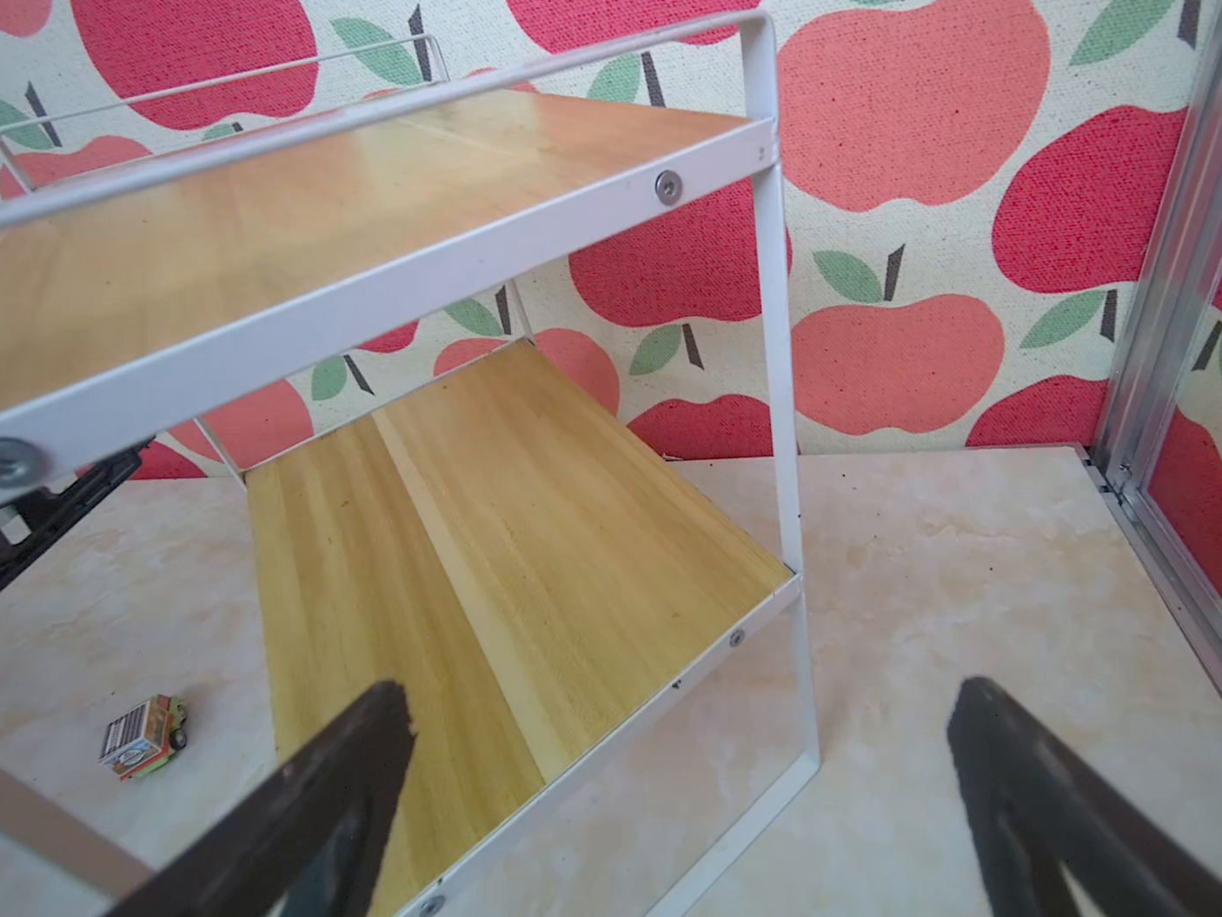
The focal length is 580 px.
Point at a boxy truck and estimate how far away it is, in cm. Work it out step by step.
Pixel: (142, 738)
Opposite edges: (129, 711), (163, 766)
Span in pixels = √((163 - 129)² + (766 - 711)²) = 65 px
Real span ≈ 4.2 cm
Distance = focal length × real span / span in pixels = 580 × 4.2 / 65 = 37.5 cm
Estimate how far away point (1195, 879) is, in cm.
5.9
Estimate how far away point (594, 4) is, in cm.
40.3
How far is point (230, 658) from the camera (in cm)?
46.2
